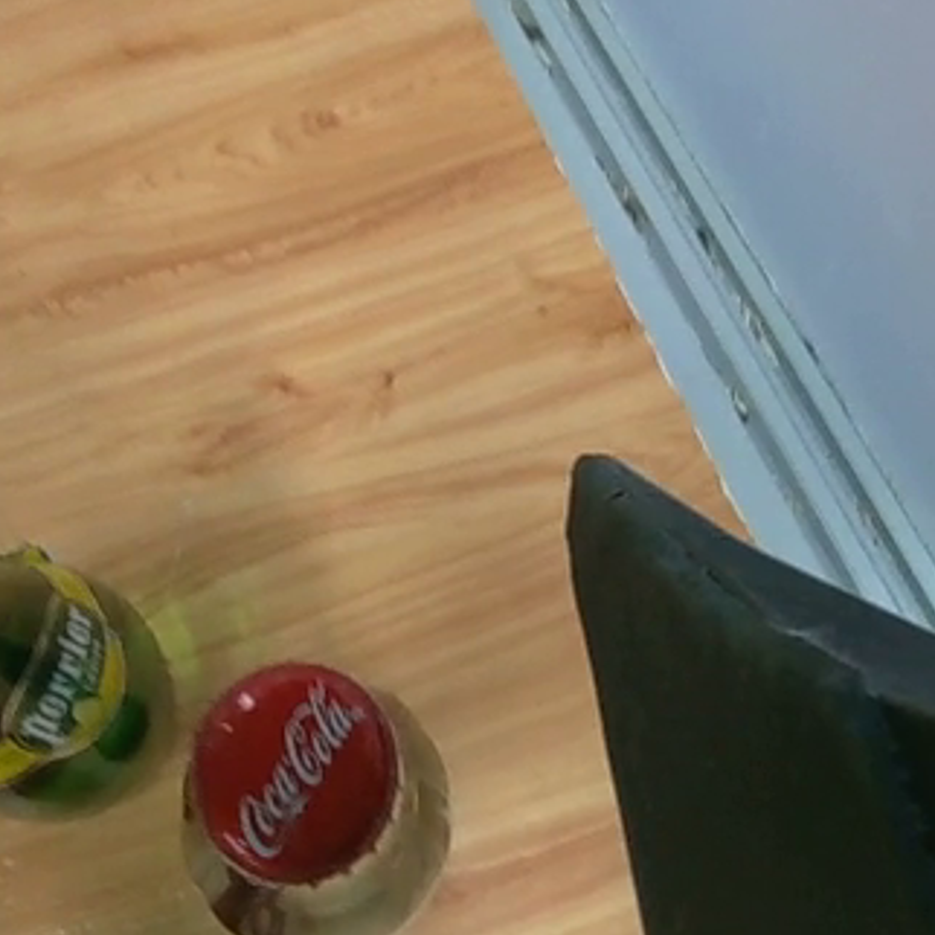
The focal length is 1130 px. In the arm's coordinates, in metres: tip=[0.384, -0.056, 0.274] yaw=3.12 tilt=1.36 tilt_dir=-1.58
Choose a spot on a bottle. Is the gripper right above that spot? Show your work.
Bottle: at (56, 712)
Where the gripper would land: (321, 760)
Gap right in the picture ~ -0.060 m
Gap up in the picture ~ -0.005 m, after correcting for the viewing angle (in raw pixels, the point is above the landing spot)
Picture right, in the arm's axes = (cos(yaw), sin(yaw)) = (cos(3.12), sin(3.12)) = (-1.000, 0.022)
Picture up, in the arm's axes = (-sin(yaw), cos(yaw)) = (-0.022, -1.000)
Move = gap right * picture right + gap up * picture up = -0.060 * (-1.000, 0.022) + (-0.005) * (-0.022, -1.000) = (0.060, 0.004) m
Target = tip + move = (0.384, -0.056) + (0.060, 0.004) = (0.444, -0.052) m
Length of the move = sqrt(0.060**2 + 0.004**2) = 0.060 m
Lined up (within 0.02 m)? 0.060 >= 0.02, so no
